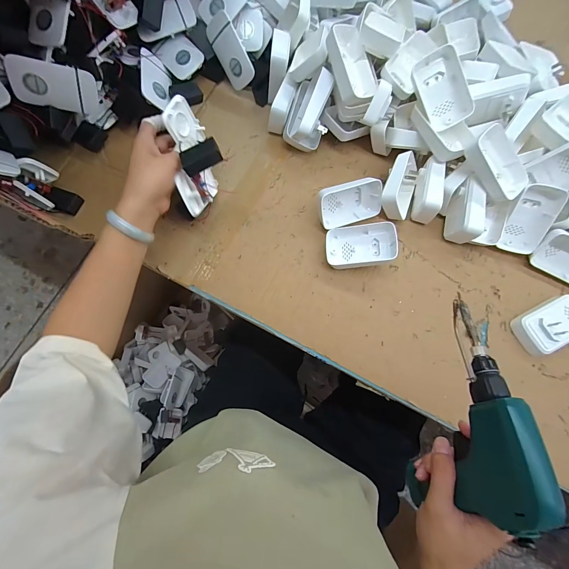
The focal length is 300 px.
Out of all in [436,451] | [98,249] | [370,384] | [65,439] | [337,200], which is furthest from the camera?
[337,200]

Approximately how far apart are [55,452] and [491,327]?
20.38 inches

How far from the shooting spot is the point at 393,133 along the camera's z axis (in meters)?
0.452

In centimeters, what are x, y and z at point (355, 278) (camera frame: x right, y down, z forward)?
(10.6, -0.9, 44.0)

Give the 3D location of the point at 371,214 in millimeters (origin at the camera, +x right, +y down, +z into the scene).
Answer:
(135, -109, 462)

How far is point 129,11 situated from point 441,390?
2.312 feet

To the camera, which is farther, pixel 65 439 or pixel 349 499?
pixel 349 499

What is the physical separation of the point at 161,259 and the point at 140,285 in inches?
29.16

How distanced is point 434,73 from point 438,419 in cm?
47.4

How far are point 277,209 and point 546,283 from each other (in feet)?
1.375

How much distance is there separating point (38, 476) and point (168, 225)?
343 millimetres

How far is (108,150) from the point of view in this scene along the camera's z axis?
0.482 m

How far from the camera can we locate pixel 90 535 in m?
0.178

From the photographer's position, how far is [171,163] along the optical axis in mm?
362

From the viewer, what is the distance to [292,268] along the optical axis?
0.446 metres

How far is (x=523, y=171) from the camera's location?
414mm

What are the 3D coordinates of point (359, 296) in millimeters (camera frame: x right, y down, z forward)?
(110, 18, 433)

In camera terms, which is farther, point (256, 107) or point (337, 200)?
point (256, 107)

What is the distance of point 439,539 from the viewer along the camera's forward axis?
0.854ft

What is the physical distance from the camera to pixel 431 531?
0.265m

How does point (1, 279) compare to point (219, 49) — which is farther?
point (1, 279)

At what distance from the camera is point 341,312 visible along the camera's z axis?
426 millimetres

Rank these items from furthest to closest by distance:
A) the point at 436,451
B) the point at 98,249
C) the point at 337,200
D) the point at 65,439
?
1. the point at 337,200
2. the point at 98,249
3. the point at 436,451
4. the point at 65,439
